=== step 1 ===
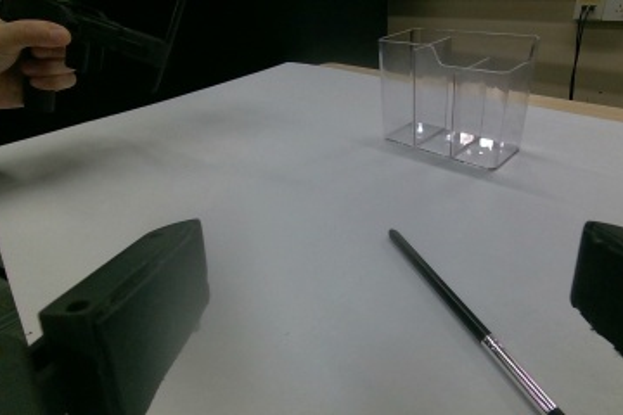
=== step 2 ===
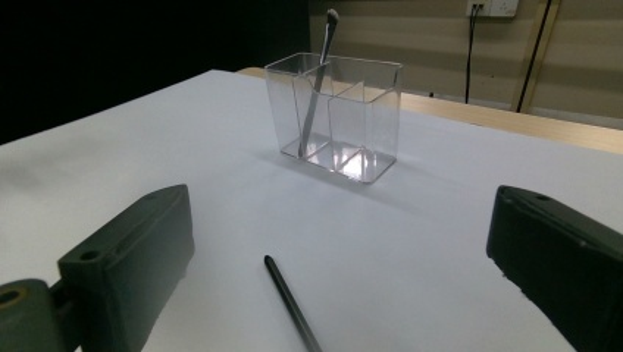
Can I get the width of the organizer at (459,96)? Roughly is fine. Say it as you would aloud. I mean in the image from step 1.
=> thirteen centimetres
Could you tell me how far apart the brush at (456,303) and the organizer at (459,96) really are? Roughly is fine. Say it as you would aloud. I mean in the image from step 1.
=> eighteen centimetres
